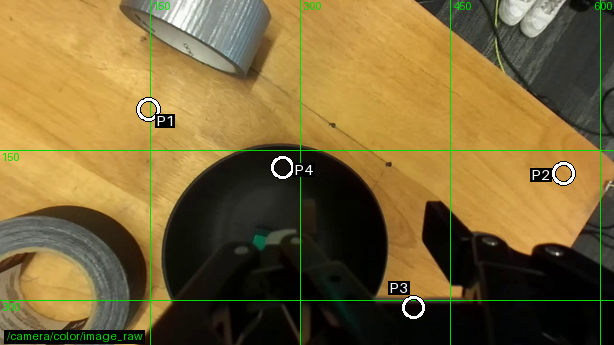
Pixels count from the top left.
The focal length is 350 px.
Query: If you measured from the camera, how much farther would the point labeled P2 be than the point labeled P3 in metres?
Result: Around 0.286 m
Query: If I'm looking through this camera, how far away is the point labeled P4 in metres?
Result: Around 0.304 m
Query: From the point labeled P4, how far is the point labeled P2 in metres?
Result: Around 0.307 m
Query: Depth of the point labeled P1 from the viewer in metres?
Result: Around 0.307 m
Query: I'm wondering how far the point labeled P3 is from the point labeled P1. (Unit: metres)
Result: Around 0.286 m
